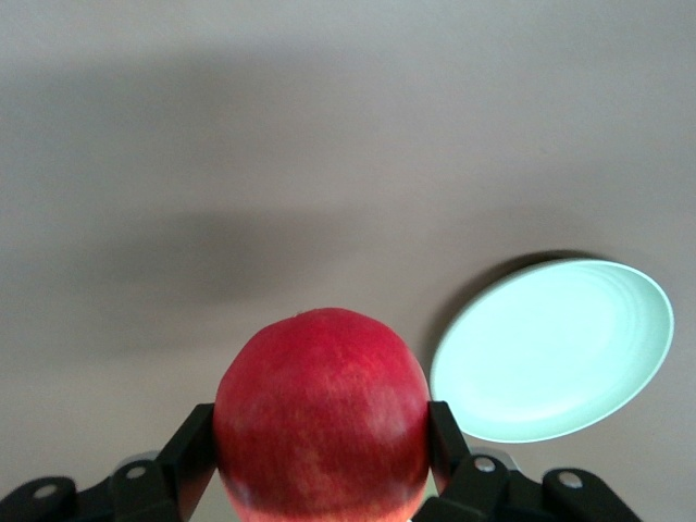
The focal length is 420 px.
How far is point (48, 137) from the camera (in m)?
0.278
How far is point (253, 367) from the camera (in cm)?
13.4
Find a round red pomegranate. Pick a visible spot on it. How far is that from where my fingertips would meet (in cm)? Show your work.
Where the fingertips would meet: pixel (322, 415), depth ≈ 16.4 cm
Round red pomegranate: pixel (320, 419), depth ≈ 12.1 cm
Ahead = object depth - fingertip depth = 12.1 - 16.4 = -4.3 cm
Right of the fingertips ≈ 0.2 cm
Down from the fingertips ≈ -1.5 cm
Distance = √(ahead² + right² + down²) = √((-4.3)² + 0.2² + (-1.5)²) = 4.6 cm
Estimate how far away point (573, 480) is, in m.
0.099
